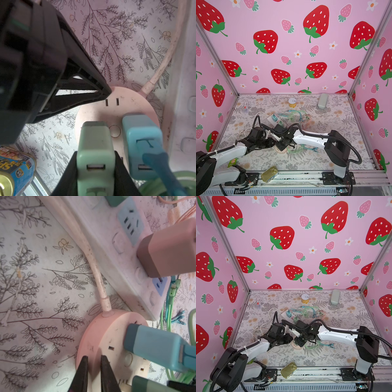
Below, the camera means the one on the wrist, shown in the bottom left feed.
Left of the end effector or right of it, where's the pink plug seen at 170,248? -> right
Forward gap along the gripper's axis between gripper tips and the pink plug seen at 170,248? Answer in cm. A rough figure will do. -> roughly 4 cm
